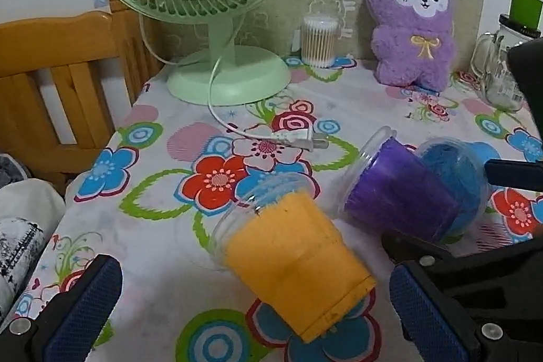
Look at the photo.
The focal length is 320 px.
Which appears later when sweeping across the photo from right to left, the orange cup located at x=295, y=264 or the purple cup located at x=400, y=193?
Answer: the orange cup
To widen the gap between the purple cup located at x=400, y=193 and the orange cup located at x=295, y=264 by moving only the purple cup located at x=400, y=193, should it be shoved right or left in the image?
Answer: right
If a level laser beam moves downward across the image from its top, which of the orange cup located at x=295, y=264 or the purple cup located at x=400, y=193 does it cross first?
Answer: the purple cup
